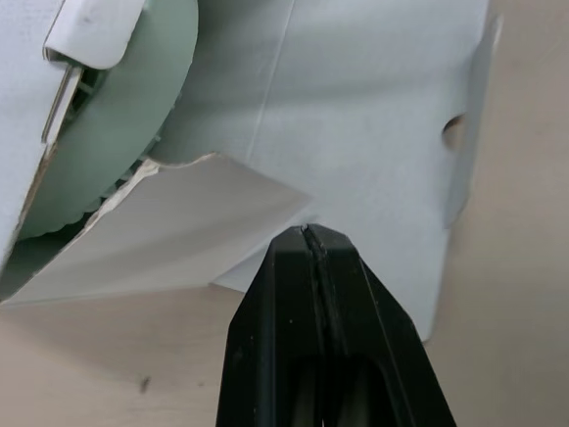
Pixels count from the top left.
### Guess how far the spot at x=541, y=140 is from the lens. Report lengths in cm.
Approximately 11.8 cm

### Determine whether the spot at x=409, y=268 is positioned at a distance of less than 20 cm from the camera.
Yes

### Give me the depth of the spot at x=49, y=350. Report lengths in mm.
Approximately 182 mm

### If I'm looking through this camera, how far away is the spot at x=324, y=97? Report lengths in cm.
Approximately 15.5 cm

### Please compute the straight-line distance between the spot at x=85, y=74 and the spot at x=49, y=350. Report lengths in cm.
Approximately 14.5 cm

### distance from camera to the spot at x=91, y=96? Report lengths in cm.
Approximately 10.2 cm

